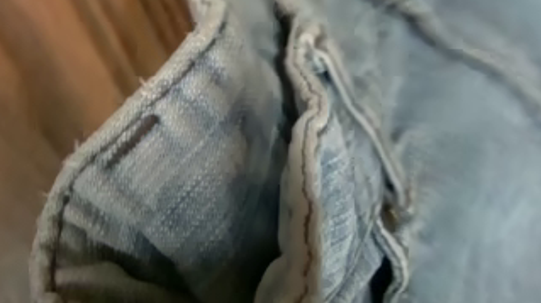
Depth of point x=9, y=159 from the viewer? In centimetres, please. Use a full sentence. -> Measured from the camera, point x=9, y=159 is 19 cm away.
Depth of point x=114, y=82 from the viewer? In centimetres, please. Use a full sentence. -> Measured from the camera, point x=114, y=82 is 20 cm away.
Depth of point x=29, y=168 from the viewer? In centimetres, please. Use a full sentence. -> Measured from the camera, point x=29, y=168 is 20 cm away.
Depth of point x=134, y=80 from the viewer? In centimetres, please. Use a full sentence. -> Measured from the camera, point x=134, y=80 is 20 cm away.
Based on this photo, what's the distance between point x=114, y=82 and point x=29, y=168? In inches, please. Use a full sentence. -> distance from point x=114, y=82 to point x=29, y=168 is roughly 2 in
